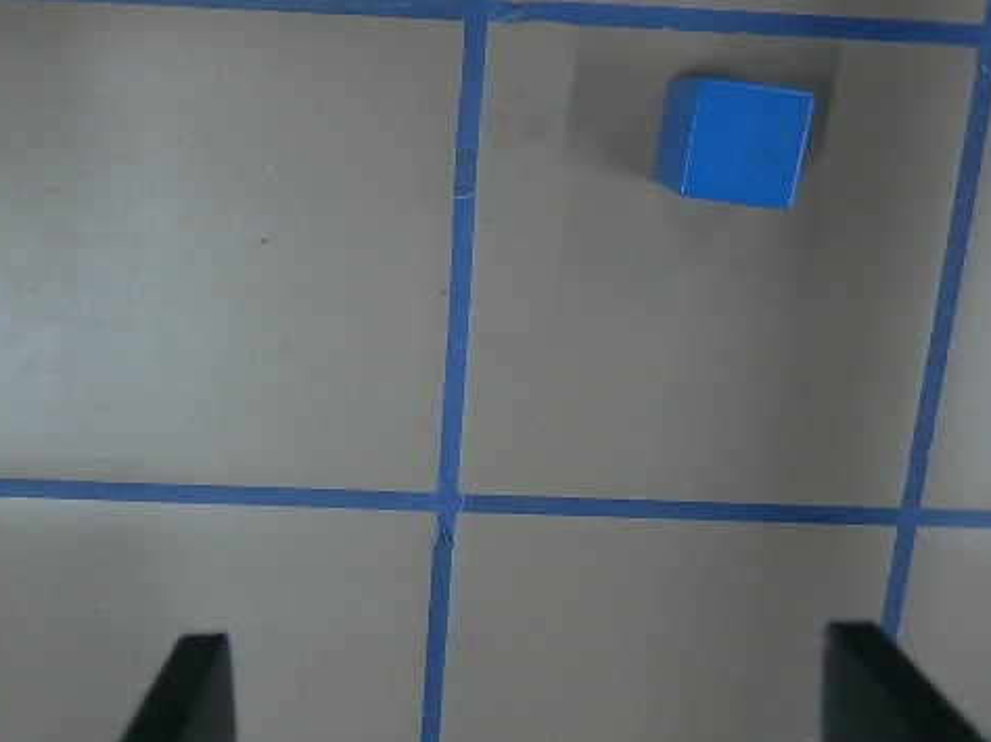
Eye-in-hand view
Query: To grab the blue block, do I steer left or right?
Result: right
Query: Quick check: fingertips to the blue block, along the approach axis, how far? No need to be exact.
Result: 0.26 meters
